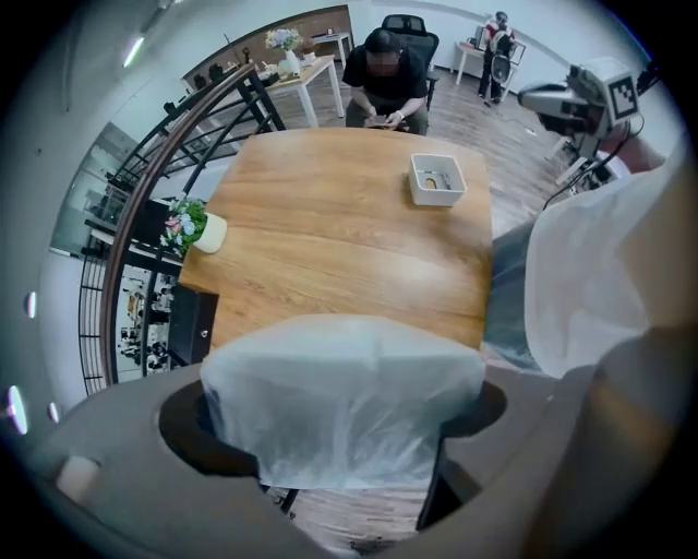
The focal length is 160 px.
The actual distance between the surface at (398, 247) and the surface at (322, 298) is close to nine inches.
The z-distance from the camera to the surface at (398, 247) is sixteen inches.
In camera coordinates, the surface at (223, 158) has a depth of fifty-nine inches.
The range from the camera to the surface at (353, 252) is sixteen inches.
The image puts the surface at (322, 298) at a depth of sixteen inches.
The surface at (452, 192) appears at a camera distance of thirteen inches.
The surface at (353, 252) lies at a distance from the surface at (322, 203) of about seven inches.
